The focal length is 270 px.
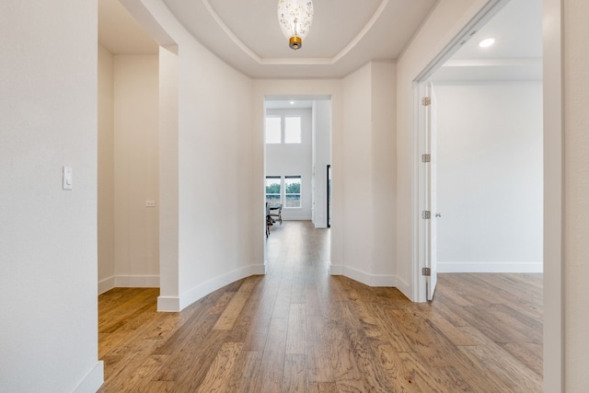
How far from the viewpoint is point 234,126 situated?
3.52 meters

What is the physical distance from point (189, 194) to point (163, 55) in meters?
1.37

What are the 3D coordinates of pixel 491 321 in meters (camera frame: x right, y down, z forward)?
(1.74, 1.10, 2.37)

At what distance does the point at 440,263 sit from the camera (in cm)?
384

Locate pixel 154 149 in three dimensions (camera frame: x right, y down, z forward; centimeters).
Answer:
(-170, -57, 325)

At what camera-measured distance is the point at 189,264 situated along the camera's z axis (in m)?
2.74

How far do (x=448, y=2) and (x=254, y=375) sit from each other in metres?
3.04

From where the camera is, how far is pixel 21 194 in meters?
1.08

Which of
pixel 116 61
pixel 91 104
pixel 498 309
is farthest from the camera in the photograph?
pixel 116 61

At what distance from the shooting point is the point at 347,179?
3.70 meters

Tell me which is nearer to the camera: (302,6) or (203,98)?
(302,6)

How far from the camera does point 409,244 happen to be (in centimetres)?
296

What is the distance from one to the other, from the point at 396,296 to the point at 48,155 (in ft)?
10.2

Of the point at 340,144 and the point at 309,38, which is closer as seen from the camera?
the point at 309,38

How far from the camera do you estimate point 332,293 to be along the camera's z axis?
3.03 meters

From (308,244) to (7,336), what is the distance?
17.5 feet

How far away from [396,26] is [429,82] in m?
0.66

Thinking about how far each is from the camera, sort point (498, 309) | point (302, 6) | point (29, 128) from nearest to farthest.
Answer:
point (29, 128), point (302, 6), point (498, 309)

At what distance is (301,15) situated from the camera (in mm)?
1852

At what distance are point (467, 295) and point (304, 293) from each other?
181cm

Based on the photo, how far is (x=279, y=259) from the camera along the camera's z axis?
4.68 meters

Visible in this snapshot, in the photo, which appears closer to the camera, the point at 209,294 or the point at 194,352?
the point at 194,352

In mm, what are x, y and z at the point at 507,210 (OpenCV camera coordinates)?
(3025, 196, 3812)
